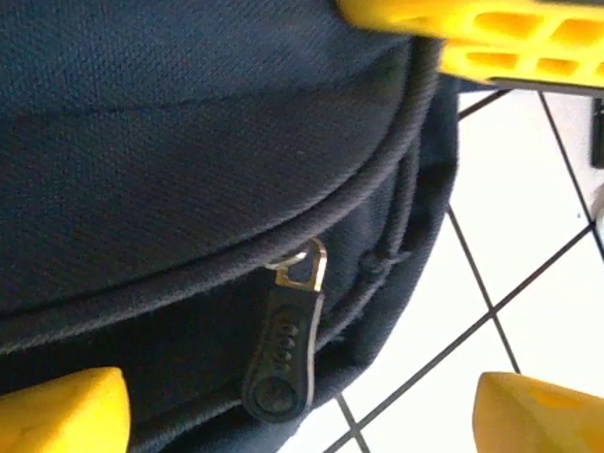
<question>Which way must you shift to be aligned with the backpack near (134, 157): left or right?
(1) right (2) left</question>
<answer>2</answer>
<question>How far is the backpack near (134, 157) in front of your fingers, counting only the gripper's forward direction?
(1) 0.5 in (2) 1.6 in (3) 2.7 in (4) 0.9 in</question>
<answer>1</answer>
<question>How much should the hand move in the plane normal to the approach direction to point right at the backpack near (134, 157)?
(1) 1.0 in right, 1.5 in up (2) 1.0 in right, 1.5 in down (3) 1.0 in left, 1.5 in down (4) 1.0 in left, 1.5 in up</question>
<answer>4</answer>
